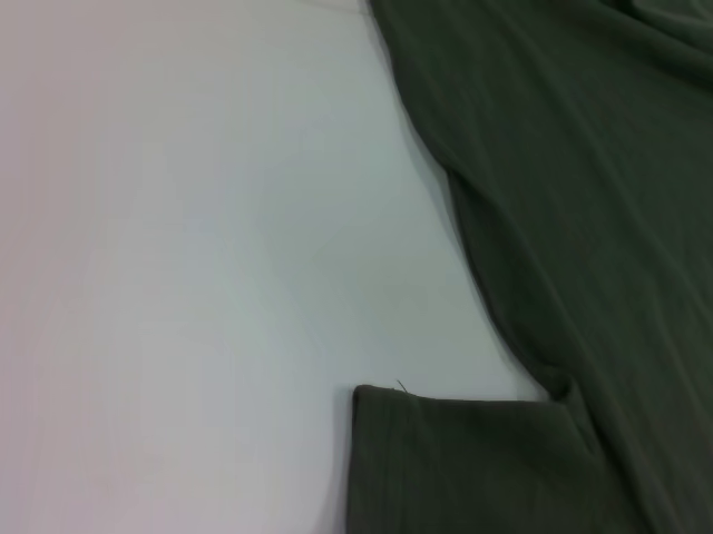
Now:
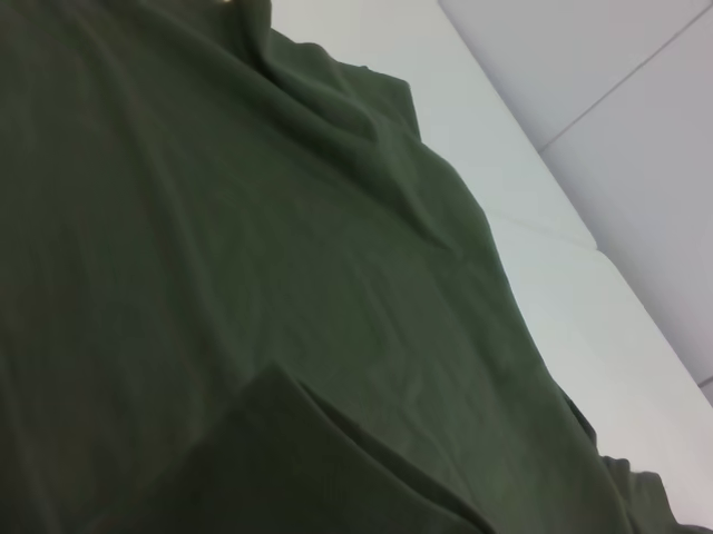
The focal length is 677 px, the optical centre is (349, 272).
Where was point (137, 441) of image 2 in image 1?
[622, 321]
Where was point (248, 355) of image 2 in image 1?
[682, 262]
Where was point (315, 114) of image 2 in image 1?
[690, 46]
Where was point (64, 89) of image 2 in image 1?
[498, 64]
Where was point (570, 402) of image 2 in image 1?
out of view
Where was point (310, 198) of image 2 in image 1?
[698, 126]
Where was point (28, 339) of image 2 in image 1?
[535, 248]
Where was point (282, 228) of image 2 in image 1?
[681, 155]
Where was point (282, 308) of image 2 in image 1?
[699, 224]
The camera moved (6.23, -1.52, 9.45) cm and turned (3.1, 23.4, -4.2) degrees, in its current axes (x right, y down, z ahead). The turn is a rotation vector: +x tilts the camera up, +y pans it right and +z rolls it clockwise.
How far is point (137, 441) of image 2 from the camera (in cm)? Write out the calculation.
Same point in image 1: (622, 321)
Lens distortion: small
With the camera's turn undone = (622, 321) rotated by (-3.1, -23.4, 4.2) degrees = (328, 362)
Disparity in x = 328 - 137 = 191 px
Pixels from centre = 328 - 349 = -21 px
Depth = (focal length * move right - pixels from centre * move ahead) / disparity = (677 * 6.23 - (-21) * 9.45) / 191 = (4217.71 - (-198.45)) / 191 = 4416.16 / 191 = 23.1 cm
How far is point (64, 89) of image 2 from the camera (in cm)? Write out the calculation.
Same point in image 1: (498, 64)
Lens distortion: small
With the camera's turn undone = (498, 64) rotated by (-3.1, -23.4, 4.2) degrees = (231, 107)
Disparity in x = 231 - 64 = 167 px
Pixels from centre = 231 - 349 = -118 px
Depth = (focal length * move right - pixels from centre * move ahead) / disparity = (677 * 6.23 - (-118) * 9.45) / 167 = (4217.71 - (-1115.1)) / 167 = 5332.81 / 167 = 31.9 cm
